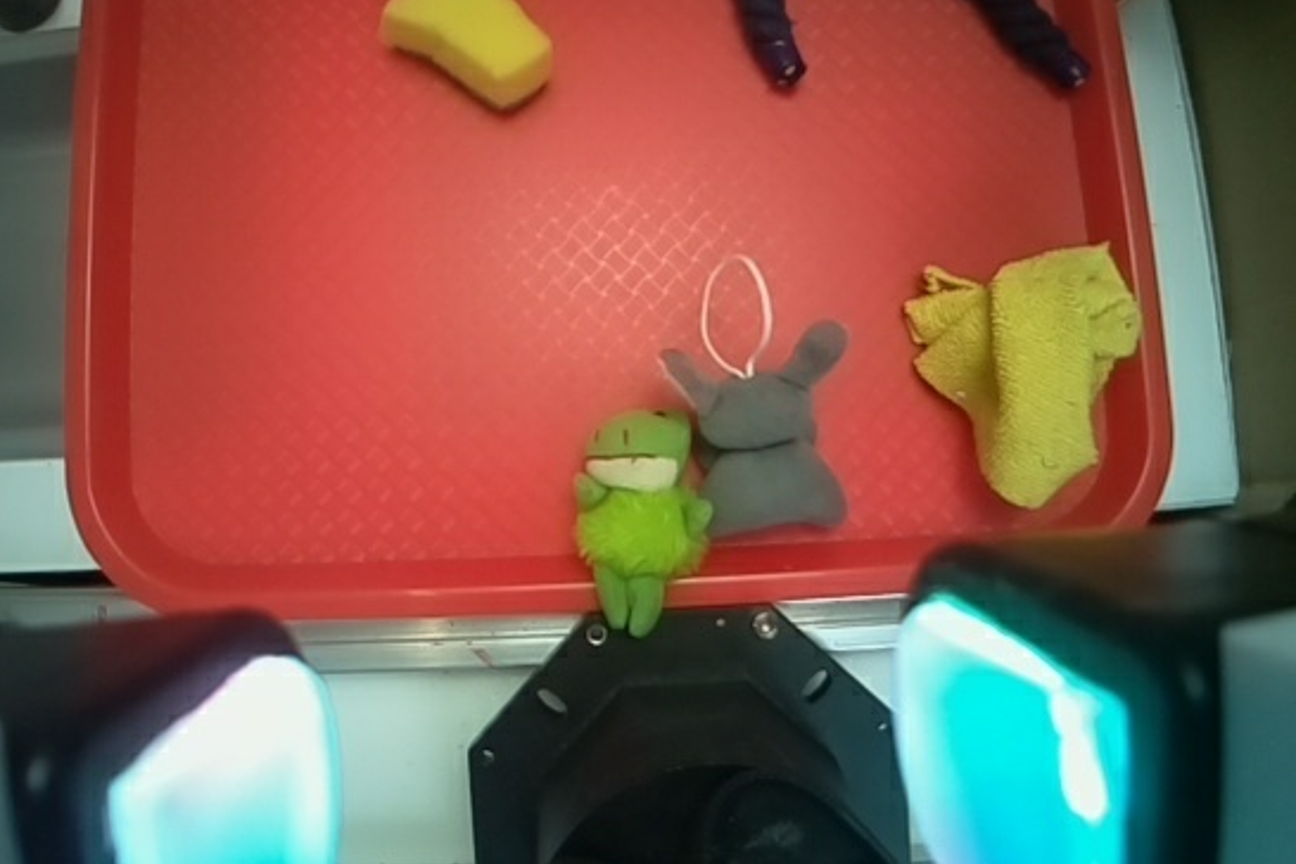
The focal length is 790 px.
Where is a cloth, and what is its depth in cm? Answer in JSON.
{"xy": [1031, 361], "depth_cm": 28.2}
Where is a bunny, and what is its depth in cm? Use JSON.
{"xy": [763, 440], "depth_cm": 26.9}
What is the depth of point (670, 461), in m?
0.259
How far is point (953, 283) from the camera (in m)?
0.302
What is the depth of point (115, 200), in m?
0.297
